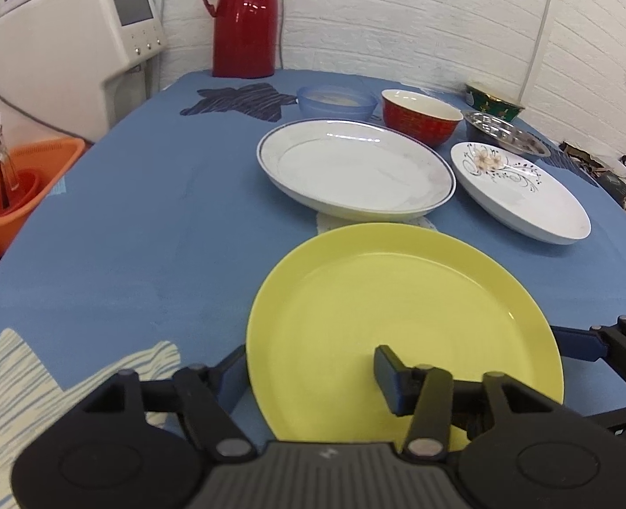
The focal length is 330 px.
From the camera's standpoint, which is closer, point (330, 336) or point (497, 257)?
point (330, 336)

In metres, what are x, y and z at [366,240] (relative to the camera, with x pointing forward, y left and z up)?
(0.202, -0.033, 0.009)

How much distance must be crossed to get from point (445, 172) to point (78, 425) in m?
0.312

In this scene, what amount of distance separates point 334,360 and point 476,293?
105mm

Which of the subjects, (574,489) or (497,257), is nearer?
(574,489)

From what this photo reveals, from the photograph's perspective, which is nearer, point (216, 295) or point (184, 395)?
point (184, 395)

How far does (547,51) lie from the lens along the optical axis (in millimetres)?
612

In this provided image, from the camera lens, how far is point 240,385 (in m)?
0.122

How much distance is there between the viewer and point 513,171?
356 mm

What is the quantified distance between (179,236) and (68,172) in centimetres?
21.0

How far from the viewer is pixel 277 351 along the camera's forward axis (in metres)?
0.150

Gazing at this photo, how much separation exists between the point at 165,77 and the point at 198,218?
662mm

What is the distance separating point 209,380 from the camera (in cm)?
10.1

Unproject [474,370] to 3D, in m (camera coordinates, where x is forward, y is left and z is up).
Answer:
(0.152, -0.087, -0.062)

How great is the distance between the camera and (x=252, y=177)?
0.291m

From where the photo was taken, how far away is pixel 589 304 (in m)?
0.215

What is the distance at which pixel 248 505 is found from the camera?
0.043 m

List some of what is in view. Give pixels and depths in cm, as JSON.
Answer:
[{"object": "worktop", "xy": [145, 209], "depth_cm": 24.5}]
